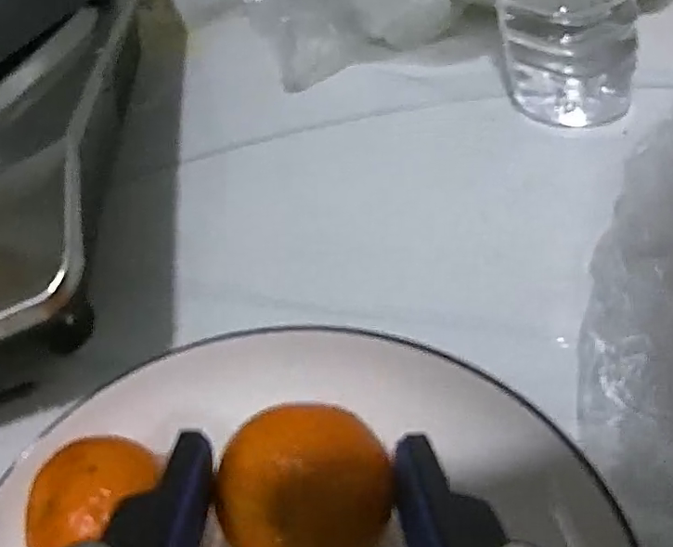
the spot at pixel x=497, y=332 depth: 7 inches
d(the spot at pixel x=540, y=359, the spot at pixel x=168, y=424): 4 inches
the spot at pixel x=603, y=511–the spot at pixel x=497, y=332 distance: 3 inches
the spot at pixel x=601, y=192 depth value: 8 inches
